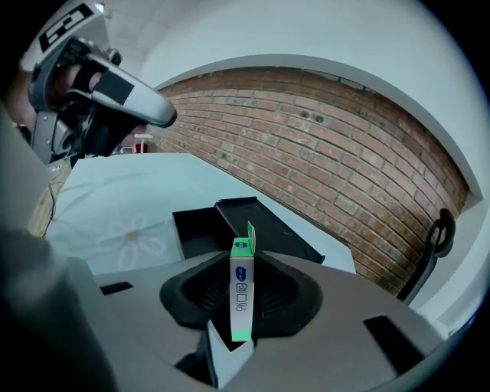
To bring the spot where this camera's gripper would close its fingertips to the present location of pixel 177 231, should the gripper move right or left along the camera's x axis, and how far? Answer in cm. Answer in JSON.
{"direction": "left", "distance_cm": 10.8}

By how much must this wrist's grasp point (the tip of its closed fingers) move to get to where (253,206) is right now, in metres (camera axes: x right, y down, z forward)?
(0.030, -0.022, 0.202)

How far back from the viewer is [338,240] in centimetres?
41.7

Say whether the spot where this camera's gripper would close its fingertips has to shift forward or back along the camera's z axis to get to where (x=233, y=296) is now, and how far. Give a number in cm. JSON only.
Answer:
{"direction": "back", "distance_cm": 1.7}

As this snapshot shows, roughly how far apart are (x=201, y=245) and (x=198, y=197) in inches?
7.68

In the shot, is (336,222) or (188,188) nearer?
(188,188)

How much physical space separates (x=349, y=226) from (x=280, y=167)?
44.5cm

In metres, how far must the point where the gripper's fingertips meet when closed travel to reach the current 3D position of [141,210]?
0.292

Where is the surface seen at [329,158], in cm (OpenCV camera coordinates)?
(36.7, -15.5, 42.3)

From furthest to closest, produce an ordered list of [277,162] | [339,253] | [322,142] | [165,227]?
[277,162] > [322,142] > [339,253] > [165,227]

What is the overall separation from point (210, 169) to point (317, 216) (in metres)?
0.630

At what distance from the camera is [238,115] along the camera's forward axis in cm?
60.5

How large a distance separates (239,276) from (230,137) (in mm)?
717

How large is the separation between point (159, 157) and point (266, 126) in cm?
64.2

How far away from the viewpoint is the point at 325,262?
0.287 metres

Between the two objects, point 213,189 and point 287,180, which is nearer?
point 213,189

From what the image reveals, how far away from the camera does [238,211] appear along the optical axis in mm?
268

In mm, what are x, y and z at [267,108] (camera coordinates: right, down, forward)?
(118, -442, 511)

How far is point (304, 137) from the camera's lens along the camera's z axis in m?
0.457

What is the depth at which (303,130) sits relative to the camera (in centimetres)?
45.3

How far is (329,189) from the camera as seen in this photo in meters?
0.449

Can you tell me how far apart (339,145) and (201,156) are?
866 mm

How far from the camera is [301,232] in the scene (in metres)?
0.396

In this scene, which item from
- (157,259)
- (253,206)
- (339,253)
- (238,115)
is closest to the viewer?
(157,259)

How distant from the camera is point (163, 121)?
0.080 m

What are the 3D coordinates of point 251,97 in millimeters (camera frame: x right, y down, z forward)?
(43, -544, 535)
